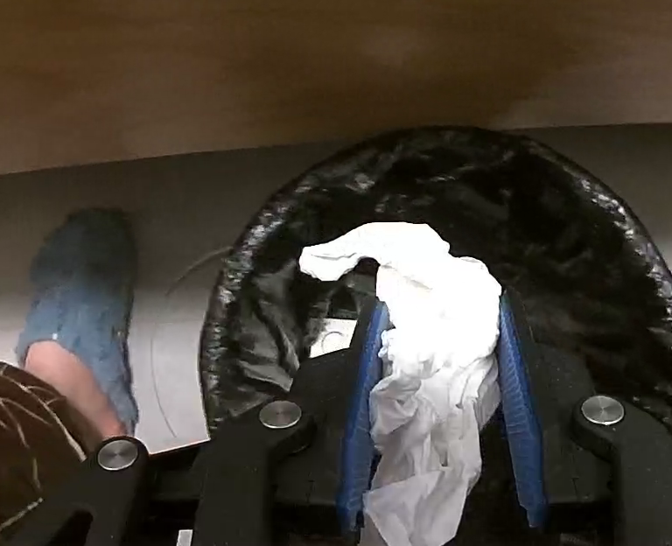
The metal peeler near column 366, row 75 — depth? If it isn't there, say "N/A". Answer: N/A
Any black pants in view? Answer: no
